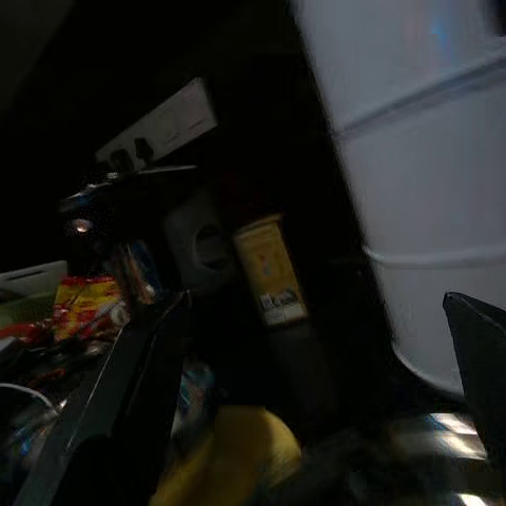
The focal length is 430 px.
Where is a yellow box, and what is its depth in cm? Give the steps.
Pixel: (271, 273)
Endpoints: (255, 222), (284, 324)
Size in pixels = √((284 - 255)² + (324 - 222)²) = 106 px
True size ≈ 15.0 cm
Depth = focal length · true size / size in pixels = 430 · 15.0 / 106 = 60.8 cm
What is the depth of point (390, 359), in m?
0.40
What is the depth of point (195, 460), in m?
0.27
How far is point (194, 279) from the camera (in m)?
0.56
